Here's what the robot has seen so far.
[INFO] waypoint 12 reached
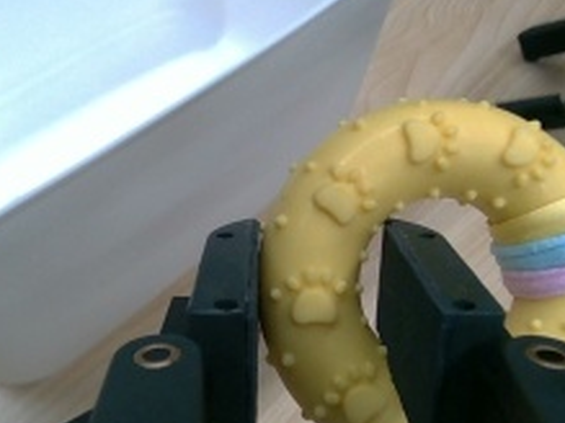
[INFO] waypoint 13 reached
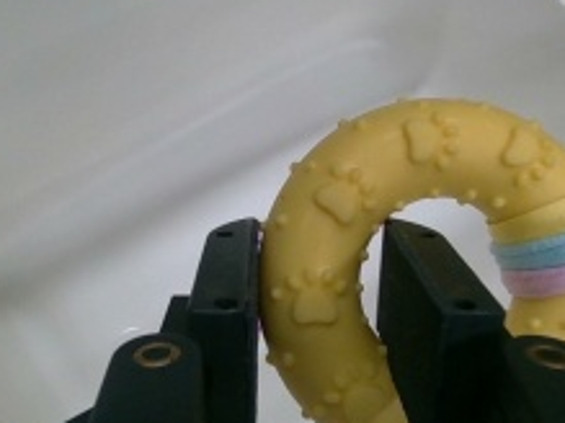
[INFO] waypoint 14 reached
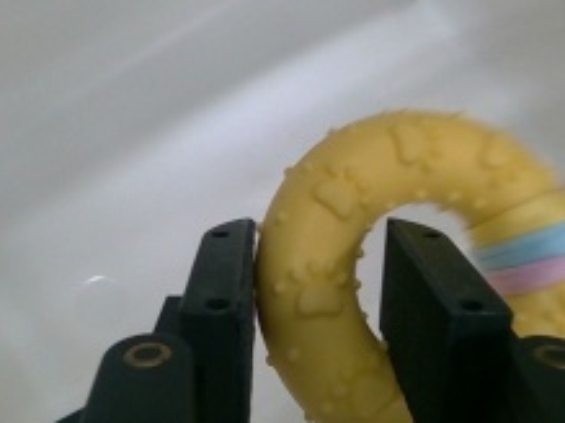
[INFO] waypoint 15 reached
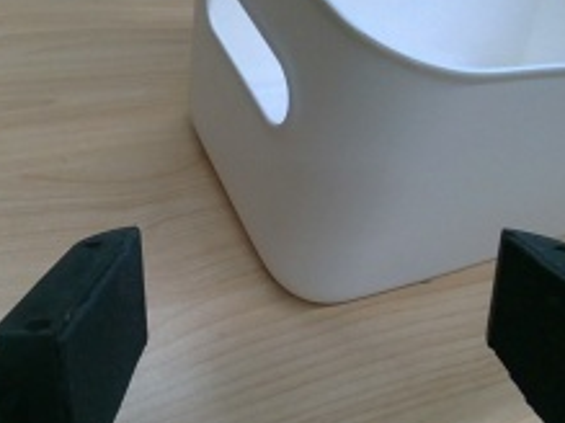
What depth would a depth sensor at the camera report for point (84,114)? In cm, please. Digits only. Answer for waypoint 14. 22.0
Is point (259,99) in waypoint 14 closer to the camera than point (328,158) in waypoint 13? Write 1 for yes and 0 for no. 0
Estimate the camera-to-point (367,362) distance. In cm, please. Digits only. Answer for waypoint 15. 26.4
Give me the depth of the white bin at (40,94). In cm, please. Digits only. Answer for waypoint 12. 33.6
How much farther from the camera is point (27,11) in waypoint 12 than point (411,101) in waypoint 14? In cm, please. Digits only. 6.5
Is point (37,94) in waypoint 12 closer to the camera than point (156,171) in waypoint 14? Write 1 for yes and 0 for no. 0
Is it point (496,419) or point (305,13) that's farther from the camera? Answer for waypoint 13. point (305,13)
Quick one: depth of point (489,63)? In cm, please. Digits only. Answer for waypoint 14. 25.4
